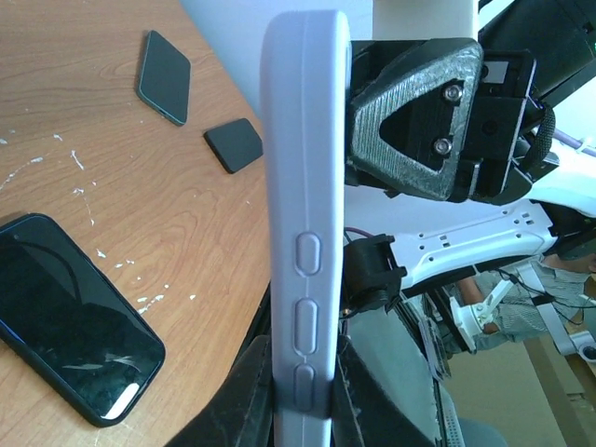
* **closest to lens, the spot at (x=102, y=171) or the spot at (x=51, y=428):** The spot at (x=51, y=428).
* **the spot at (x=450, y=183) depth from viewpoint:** 16.3 cm.
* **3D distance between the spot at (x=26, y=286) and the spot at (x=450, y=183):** 26.1 cm.
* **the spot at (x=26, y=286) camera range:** 23.5 cm.
